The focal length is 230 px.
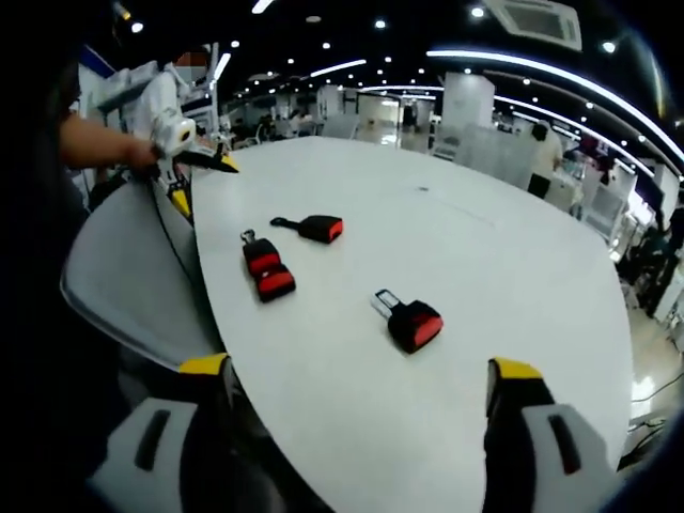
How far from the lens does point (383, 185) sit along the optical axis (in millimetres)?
653

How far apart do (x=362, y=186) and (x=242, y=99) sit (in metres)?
6.60

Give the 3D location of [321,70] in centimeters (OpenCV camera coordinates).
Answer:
(-77.7, -534.5, 456.6)

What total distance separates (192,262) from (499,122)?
6304 millimetres

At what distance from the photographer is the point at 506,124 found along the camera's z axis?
3.75 metres

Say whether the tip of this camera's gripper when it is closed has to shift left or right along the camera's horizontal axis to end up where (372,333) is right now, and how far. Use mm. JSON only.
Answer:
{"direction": "right", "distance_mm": 22}

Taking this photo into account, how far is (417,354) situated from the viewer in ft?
0.72

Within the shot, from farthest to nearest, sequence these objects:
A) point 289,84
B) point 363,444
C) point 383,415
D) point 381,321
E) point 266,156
point 289,84
point 266,156
point 381,321
point 383,415
point 363,444

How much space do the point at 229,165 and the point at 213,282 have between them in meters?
0.20

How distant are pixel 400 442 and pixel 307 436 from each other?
0.08 m

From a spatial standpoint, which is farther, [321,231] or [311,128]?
[311,128]

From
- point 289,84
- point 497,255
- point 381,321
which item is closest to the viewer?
point 381,321

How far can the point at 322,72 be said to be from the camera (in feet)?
15.18

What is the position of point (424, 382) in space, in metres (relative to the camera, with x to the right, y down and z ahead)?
(0.075, 0.119, 0.194)

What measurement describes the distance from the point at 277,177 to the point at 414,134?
17.755 ft

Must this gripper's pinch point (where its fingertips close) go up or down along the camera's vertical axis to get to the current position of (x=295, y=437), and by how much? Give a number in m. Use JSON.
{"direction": "down", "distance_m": 0.090}

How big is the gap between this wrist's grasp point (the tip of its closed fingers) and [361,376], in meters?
0.09

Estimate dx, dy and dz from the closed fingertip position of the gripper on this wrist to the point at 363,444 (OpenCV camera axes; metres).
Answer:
(0.009, 0.093, 0.021)

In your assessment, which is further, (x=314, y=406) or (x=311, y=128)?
(x=311, y=128)

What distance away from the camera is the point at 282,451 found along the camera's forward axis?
5.38 inches

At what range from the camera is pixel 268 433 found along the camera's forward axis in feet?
0.50

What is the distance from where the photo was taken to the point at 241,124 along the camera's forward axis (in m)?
4.56

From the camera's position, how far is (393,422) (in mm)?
163

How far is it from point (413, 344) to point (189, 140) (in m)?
0.47

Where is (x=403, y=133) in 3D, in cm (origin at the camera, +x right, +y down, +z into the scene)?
(140.4, -334.5, 506.0)

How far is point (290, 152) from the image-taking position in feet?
3.85
